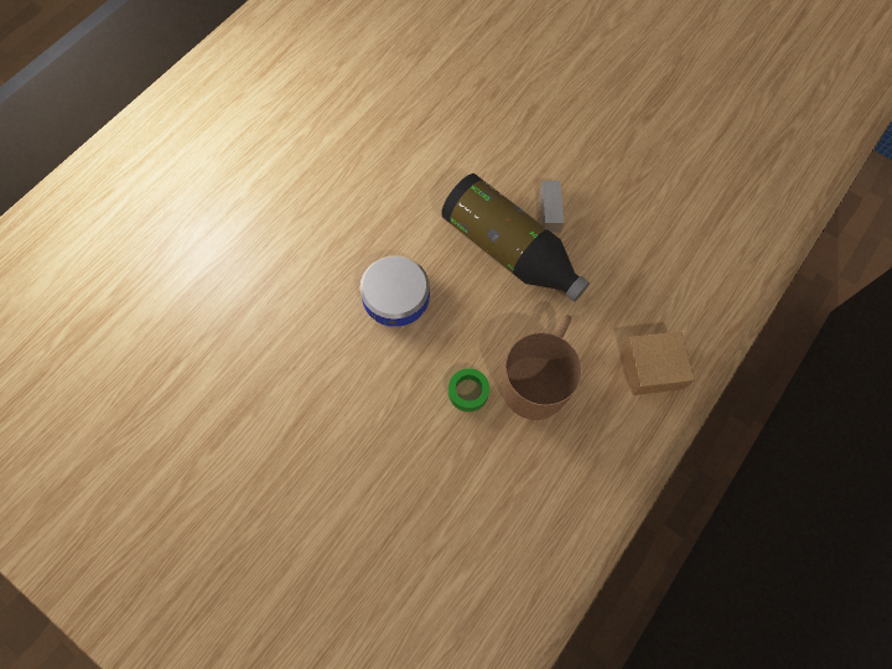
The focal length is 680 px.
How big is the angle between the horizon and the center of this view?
69°

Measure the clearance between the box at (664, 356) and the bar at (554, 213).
17 centimeters

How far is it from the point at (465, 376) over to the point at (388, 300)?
13 centimeters

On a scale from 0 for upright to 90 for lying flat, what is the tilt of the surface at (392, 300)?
90°

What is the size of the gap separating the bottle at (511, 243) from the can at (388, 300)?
7 centimeters

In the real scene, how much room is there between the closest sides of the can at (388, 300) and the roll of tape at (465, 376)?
9 centimeters

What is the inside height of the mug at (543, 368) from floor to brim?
7 centimeters

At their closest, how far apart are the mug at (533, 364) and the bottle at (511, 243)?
3 centimeters

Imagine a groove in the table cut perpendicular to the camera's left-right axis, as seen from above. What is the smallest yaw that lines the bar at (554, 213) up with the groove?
3°

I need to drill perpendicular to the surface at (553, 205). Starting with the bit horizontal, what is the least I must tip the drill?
90°

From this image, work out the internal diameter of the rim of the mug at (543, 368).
8 centimeters

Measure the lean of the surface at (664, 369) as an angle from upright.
90°

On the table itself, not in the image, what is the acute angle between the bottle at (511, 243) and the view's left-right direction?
42°

